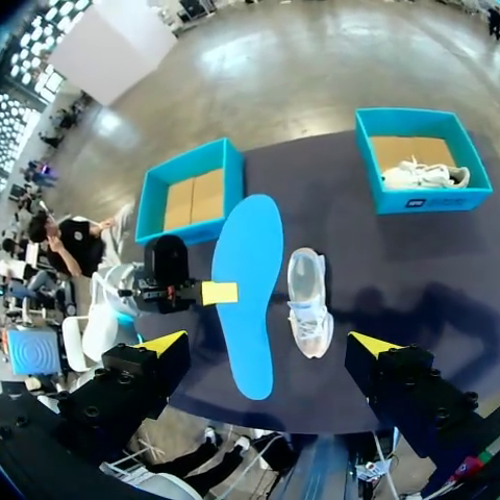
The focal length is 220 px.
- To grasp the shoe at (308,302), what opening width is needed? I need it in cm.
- 7.9 cm
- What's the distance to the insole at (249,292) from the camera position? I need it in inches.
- 9.6 in
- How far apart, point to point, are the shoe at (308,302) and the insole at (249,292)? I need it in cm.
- 22.3 cm
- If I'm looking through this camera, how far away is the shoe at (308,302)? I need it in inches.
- 17.1 in
